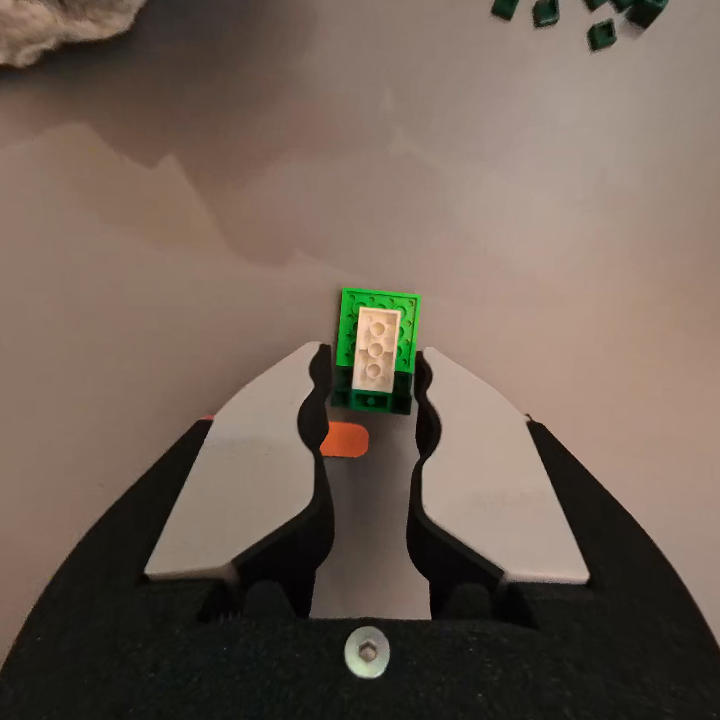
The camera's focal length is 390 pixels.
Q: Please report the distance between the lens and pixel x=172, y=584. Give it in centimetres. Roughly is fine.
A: 6 cm
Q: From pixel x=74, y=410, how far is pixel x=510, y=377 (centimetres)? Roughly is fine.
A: 19 cm
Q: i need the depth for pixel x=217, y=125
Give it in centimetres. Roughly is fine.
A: 17 cm
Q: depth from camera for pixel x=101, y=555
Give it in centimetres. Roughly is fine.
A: 6 cm
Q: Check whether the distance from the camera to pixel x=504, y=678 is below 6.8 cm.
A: Yes
